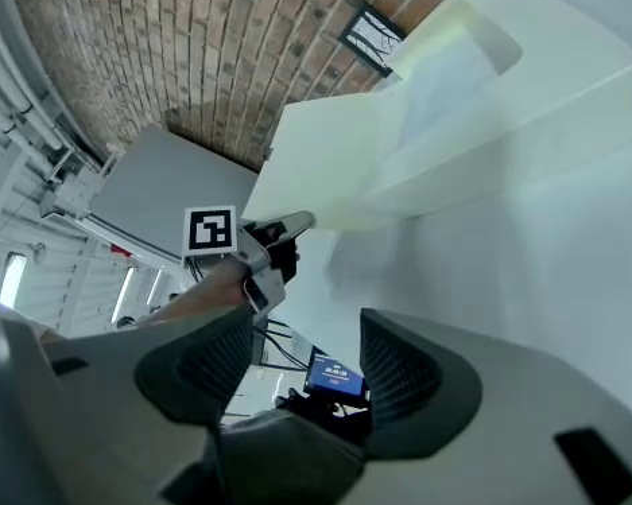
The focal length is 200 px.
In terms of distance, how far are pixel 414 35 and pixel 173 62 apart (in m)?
0.759

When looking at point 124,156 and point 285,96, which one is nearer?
point 285,96

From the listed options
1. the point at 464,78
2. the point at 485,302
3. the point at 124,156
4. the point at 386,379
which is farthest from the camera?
the point at 124,156

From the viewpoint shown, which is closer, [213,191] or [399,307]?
[399,307]

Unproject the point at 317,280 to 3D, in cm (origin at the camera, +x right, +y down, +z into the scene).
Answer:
(0.2, 5.1, 37.2)

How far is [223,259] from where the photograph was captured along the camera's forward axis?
0.239 meters

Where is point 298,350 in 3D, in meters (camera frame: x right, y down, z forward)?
(-0.152, 0.898, 1.812)

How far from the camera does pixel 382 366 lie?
82 mm

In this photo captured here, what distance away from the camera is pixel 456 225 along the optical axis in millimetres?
162

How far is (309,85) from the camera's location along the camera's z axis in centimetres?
46.7

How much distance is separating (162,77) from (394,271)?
38.84 inches

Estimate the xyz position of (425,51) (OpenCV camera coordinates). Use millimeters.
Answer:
(198, -336, 222)

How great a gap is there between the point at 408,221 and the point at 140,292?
5147 millimetres

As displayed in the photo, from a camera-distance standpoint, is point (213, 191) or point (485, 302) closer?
point (485, 302)

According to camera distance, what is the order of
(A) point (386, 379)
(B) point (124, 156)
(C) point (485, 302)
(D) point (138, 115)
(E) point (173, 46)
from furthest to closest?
1. (D) point (138, 115)
2. (B) point (124, 156)
3. (E) point (173, 46)
4. (C) point (485, 302)
5. (A) point (386, 379)

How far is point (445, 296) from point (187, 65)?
2.918ft

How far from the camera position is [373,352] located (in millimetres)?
88

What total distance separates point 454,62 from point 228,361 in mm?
400

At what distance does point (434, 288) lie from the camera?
0.552 feet

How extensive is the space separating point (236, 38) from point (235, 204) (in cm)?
63.5

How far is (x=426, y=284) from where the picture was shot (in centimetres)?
17.7

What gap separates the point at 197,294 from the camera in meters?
0.222

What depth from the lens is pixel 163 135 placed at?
0.698 m
